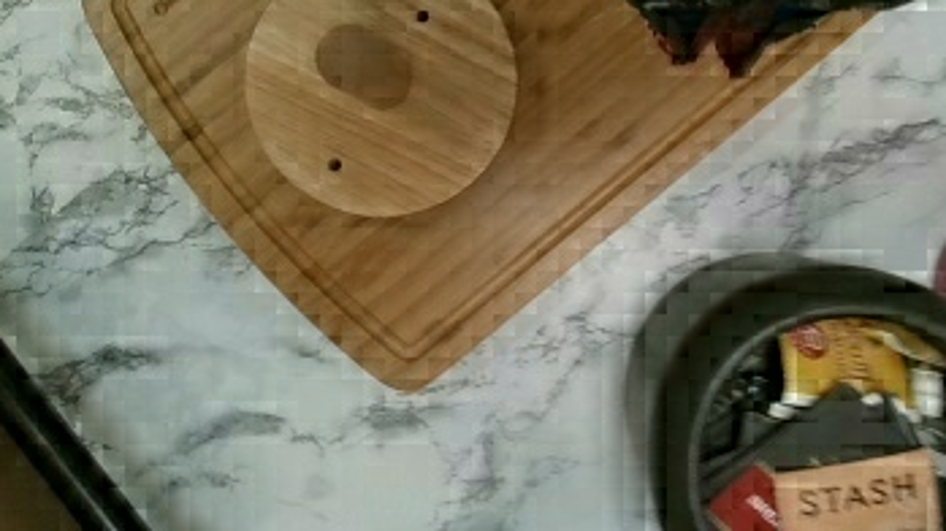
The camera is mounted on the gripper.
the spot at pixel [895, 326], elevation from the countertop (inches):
5.0
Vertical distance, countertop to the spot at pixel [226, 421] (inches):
0.0
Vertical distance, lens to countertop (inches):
19.0
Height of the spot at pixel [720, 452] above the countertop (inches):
4.8
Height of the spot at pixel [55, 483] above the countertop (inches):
3.4
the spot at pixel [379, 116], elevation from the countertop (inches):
1.8
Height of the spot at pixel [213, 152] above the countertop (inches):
0.8
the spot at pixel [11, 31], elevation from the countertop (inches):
0.0
